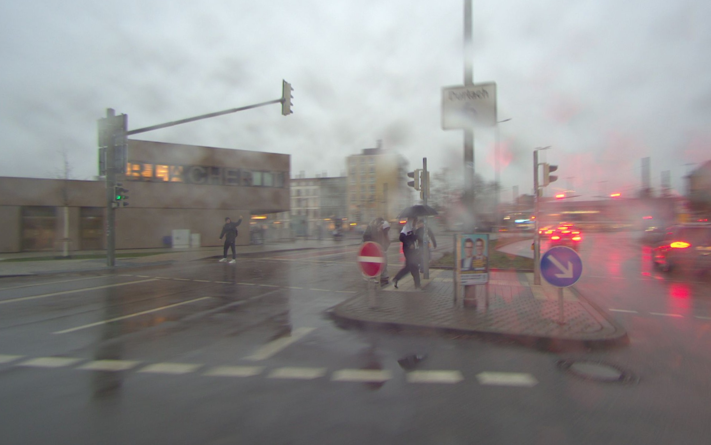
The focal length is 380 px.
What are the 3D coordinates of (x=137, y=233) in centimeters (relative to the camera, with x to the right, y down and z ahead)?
(-1557, 77, 2754)

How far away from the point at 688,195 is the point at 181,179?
39.7m

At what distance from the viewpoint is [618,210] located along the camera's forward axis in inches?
209

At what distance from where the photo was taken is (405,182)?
6.66 metres

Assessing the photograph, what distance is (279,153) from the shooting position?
108ft

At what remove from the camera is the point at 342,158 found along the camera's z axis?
21.9 feet

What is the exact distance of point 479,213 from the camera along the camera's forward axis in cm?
675

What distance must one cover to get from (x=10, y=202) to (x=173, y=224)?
9289mm

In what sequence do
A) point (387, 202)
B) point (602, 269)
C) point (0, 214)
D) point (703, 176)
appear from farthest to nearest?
point (703, 176) → point (0, 214) → point (387, 202) → point (602, 269)

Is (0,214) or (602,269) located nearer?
(602,269)

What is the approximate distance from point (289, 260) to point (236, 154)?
2660 cm

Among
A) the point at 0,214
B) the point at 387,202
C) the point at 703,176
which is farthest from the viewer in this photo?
the point at 703,176

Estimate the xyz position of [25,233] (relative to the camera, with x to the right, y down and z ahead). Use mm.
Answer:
(-21029, 637, 24710)

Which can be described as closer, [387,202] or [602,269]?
[602,269]

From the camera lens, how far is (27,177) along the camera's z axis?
24.5 meters

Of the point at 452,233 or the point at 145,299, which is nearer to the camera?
the point at 452,233

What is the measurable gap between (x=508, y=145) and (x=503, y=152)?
142 millimetres

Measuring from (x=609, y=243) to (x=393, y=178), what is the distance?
3409 millimetres

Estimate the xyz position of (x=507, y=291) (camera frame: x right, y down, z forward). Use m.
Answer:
(2.33, 1.02, 5.85)

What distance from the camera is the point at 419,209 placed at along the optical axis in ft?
21.7

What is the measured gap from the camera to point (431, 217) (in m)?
6.79

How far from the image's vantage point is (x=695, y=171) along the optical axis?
98.1ft

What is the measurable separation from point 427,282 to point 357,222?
5.07ft
